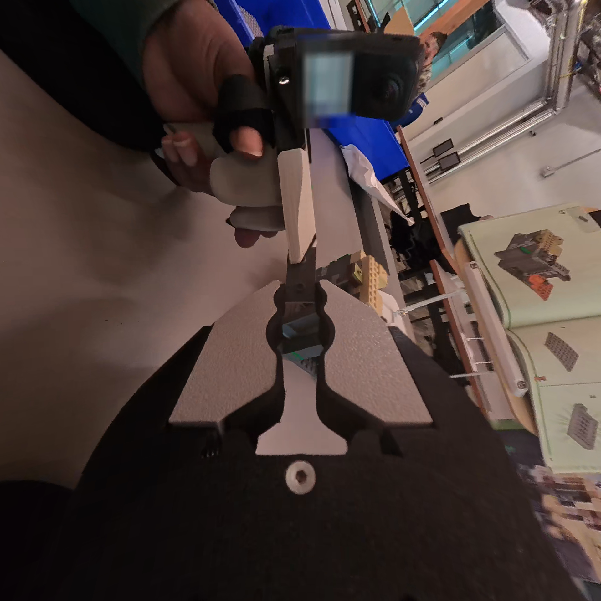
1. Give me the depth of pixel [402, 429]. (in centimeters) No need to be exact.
Around 6cm
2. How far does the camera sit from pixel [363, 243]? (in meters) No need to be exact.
Around 0.55m
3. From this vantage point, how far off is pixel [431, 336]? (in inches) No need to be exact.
Around 90in
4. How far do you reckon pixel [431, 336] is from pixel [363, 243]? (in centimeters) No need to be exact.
Around 207cm
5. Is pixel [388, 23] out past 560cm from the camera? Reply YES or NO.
NO
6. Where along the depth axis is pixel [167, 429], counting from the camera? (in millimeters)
Around 62mm
